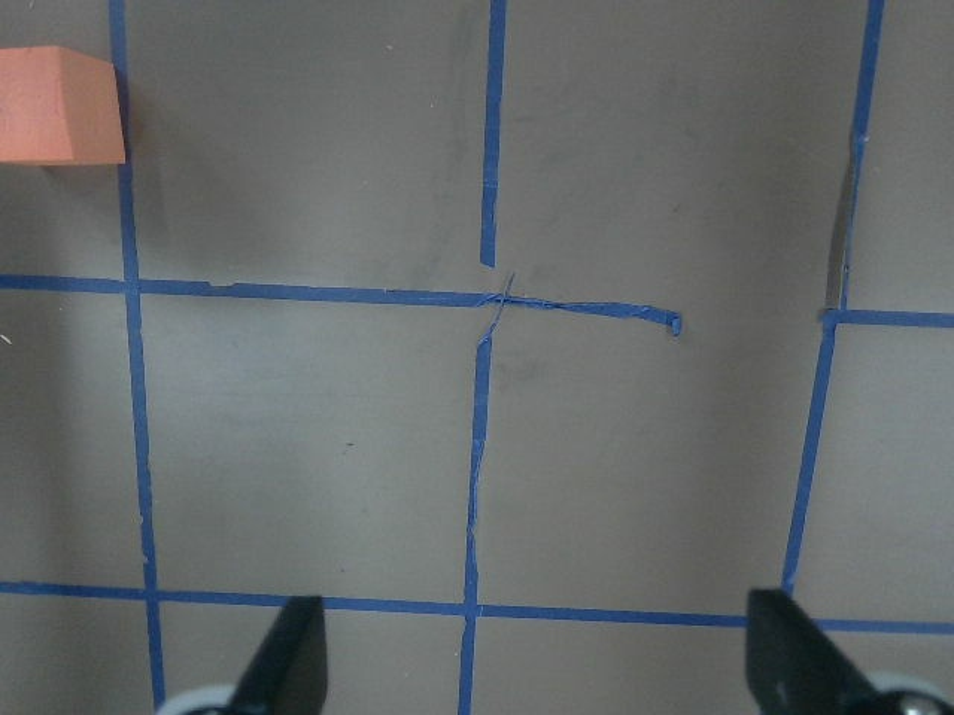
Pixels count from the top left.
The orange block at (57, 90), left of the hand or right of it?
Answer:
It's left for the orange block at (57, 90).
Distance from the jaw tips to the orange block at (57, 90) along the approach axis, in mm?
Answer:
Close to 252 mm.
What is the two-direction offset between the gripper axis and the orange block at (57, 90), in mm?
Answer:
Move 256 mm left and 187 mm up.
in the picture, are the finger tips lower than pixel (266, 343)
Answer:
Yes.
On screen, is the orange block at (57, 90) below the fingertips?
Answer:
No.
